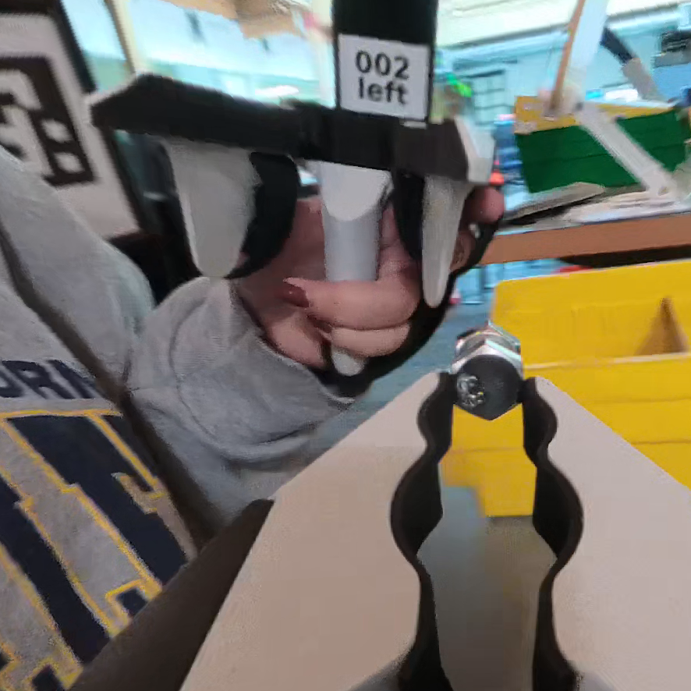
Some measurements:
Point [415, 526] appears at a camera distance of 97 mm.
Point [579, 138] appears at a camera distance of 1045 mm.
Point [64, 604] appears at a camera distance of 246 mm.
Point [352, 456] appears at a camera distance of 106 mm.
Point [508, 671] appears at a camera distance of 255 mm.
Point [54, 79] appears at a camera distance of 972 mm.
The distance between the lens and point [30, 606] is 237 mm.
